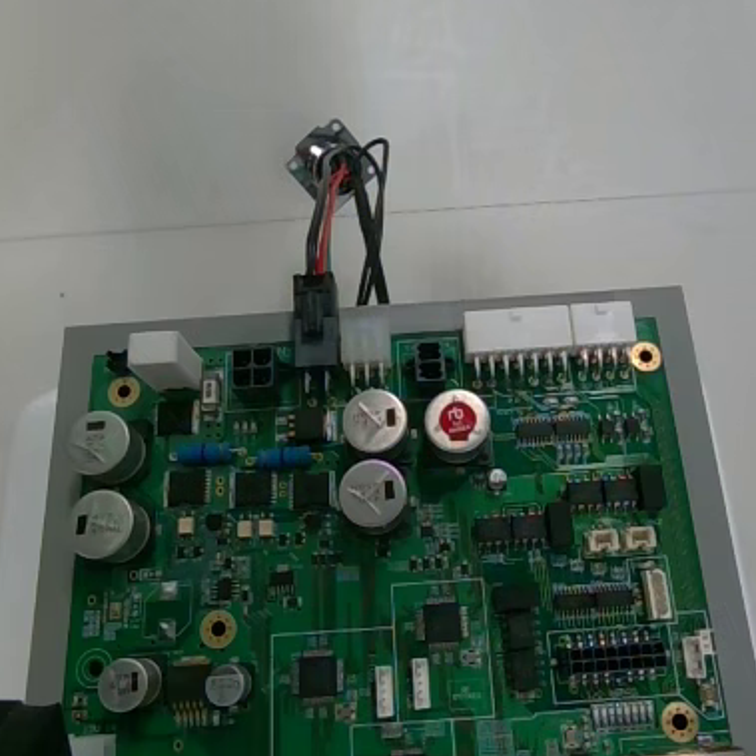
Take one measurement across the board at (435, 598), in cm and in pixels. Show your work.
True size ≈ 17.5 cm
Opposite edges: (70, 624), (703, 580)
Size in the image = √((703 - 70)² + (624 - 580)²) = 635 px
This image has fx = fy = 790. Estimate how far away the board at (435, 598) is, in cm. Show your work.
Distance from the camera = focal length · true size / size in the image = 790 · 17.5 / 635 = 21.8 cm
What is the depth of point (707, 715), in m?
0.203
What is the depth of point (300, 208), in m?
0.425
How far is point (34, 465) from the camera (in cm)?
26.2
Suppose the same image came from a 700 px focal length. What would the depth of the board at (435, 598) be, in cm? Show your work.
Distance from the camera = focal length · true size / size in the image = 700 · 17.5 / 635 = 19.3 cm
